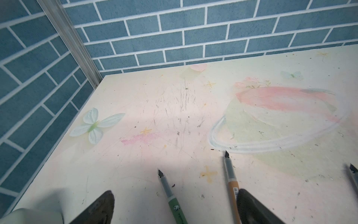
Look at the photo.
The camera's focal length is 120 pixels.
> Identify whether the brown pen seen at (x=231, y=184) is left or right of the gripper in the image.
Right.
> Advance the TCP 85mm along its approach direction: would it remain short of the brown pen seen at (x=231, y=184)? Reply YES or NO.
NO.
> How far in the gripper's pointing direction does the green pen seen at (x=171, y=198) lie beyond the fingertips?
4.2cm.
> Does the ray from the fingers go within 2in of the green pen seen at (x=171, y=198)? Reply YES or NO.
NO.
